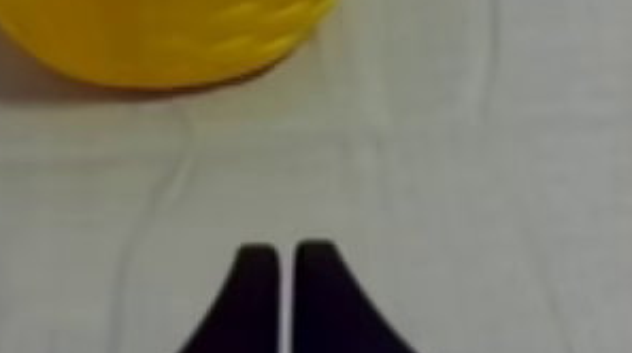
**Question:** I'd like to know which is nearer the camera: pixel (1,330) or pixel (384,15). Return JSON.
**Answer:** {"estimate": "pixel (1,330)"}

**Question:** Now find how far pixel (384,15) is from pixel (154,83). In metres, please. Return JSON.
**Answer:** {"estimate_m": 0.116}

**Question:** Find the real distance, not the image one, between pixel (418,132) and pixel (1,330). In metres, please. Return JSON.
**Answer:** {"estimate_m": 0.192}

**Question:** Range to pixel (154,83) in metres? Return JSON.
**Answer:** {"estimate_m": 0.341}

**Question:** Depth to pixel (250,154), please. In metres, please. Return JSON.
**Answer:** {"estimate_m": 0.346}

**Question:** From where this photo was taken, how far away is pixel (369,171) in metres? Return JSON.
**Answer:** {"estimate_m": 0.345}

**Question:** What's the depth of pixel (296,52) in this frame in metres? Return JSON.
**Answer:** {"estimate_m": 0.373}

